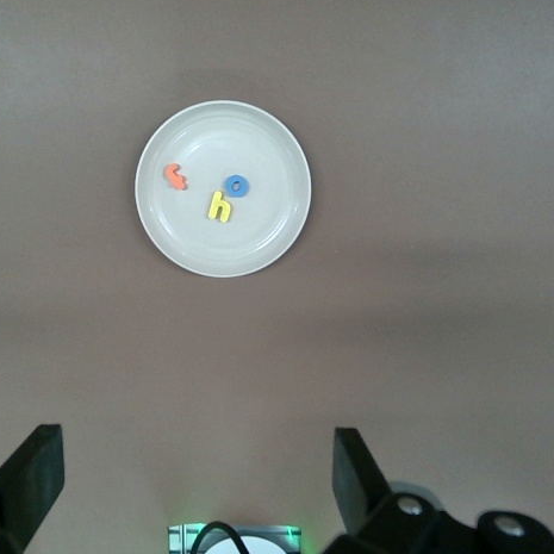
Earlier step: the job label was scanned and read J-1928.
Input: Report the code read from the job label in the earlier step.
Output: J-1928
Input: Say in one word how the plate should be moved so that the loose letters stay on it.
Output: level
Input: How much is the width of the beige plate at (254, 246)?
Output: Approx. 20.0 centimetres
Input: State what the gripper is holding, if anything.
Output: nothing
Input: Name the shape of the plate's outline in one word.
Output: round
